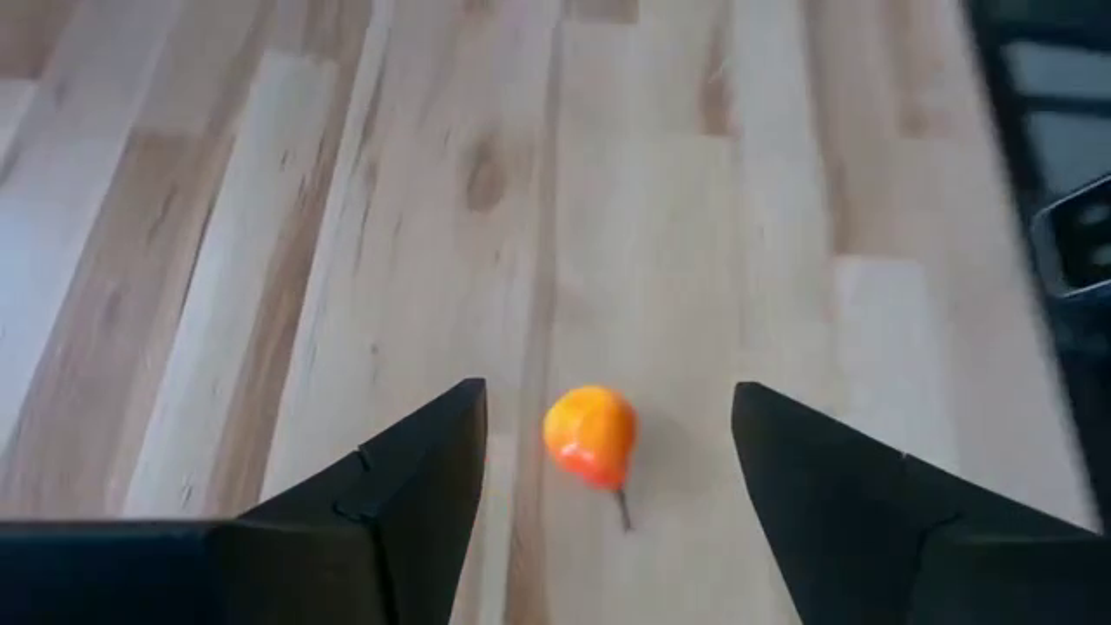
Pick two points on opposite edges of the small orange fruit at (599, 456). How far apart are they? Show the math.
True size: about 2.9 cm
Edge pixels: (547, 453), (630, 458)
Size in pixels = sqrt((630 - 547)^2 + (458 - 453)^2) = 83 px
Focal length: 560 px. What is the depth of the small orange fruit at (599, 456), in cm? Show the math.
Depth = focal length * true size / size in pixels = 560 * 2.9 / 83 = 19.6 cm
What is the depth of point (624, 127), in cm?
26.6
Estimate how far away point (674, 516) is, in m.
0.205
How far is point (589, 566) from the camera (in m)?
0.196
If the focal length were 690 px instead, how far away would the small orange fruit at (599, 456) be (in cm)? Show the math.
Depth = focal length * true size / size in pixels = 690 * 2.9 / 83 = 24.1 cm
